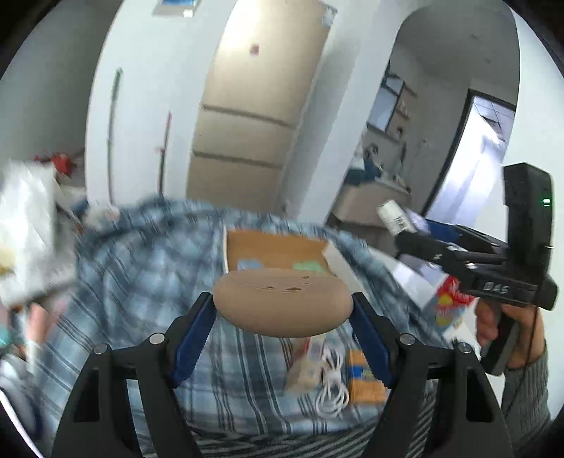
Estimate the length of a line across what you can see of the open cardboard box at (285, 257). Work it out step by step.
True span ~ 25.7 cm
Edge pixels: (224, 247), (351, 269)
Apparent span = sqrt((351 - 224)**2 + (269 - 247)**2) = 129 px
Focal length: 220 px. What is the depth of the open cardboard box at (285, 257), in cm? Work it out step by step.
Depth = focal length * true span / apparent span = 220 * 25.7 / 129 = 43.8 cm
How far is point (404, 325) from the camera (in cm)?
34.4
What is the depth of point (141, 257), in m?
0.315
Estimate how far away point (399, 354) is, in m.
0.065
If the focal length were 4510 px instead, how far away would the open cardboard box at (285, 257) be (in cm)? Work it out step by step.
Depth = focal length * true span / apparent span = 4510 * 25.7 / 129 = 898.5 cm
